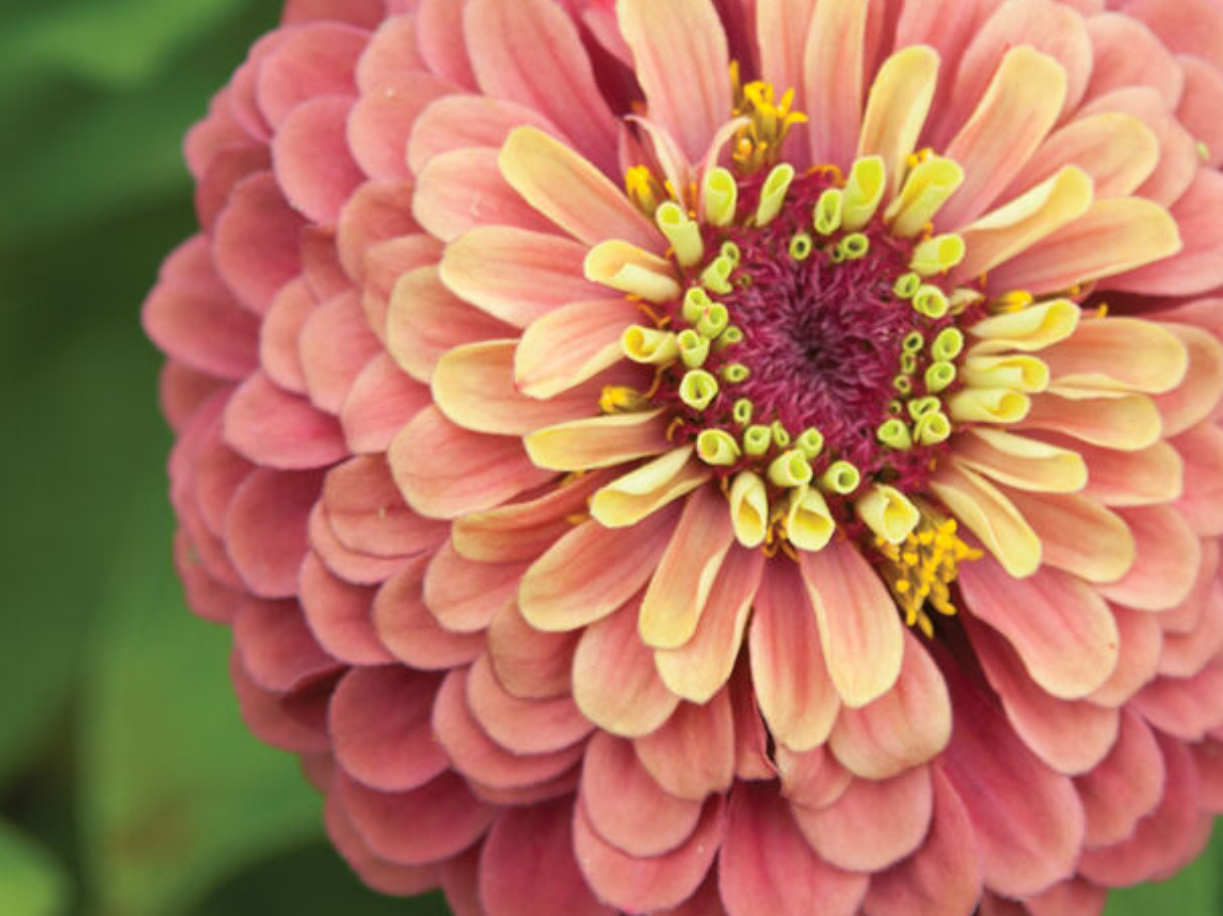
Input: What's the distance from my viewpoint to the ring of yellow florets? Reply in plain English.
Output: In this image, the depth of the ring of yellow florets is roughly 7.7 inches.
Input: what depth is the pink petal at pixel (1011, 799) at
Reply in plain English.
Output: The pink petal at pixel (1011, 799) sits 7.4 inches from the camera.
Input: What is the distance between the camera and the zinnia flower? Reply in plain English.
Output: Seen from the camera, the zinnia flower lies at a depth of 7.6 inches.
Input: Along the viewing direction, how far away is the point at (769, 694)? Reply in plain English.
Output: Measured from the camera, the point at (769, 694) is 7.1 inches away.
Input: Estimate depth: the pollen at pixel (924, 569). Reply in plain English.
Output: From the viewpoint of this photo, the pollen at pixel (924, 569) is 7.4 inches away.
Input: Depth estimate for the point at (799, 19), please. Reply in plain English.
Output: The point at (799, 19) lies at roughly 7.5 inches from the camera.
